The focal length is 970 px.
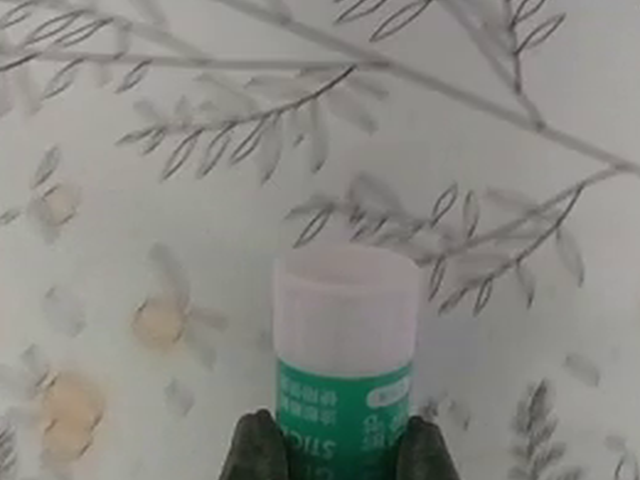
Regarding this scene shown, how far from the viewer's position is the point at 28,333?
0.578 feet

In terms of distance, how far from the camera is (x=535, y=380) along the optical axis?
164mm

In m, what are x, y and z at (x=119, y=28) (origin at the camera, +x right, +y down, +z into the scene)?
(-0.032, -0.034, 0.159)

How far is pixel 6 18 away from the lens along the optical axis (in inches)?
6.35

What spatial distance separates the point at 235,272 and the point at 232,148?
0.021 meters

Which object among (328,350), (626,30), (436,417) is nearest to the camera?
(328,350)

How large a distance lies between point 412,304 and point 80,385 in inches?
2.96

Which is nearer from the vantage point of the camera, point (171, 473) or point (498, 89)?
point (498, 89)

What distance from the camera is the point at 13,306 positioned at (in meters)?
0.175

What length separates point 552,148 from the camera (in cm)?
15.4

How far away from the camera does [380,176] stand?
159mm

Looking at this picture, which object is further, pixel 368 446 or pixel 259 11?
pixel 259 11

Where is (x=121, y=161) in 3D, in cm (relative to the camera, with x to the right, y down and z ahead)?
(-3.3, -1.3, 16.5)

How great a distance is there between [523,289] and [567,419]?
25mm

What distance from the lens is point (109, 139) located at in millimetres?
164

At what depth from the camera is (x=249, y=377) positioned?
172mm

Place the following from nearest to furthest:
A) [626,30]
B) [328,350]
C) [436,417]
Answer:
[328,350] → [626,30] → [436,417]

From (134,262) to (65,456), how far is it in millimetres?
42

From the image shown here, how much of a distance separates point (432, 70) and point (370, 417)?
0.186 feet

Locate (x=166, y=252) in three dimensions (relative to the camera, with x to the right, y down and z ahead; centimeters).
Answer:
(-2.6, 0.2, 16.8)

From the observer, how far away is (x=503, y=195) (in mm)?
157

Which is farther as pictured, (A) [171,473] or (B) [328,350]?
(A) [171,473]
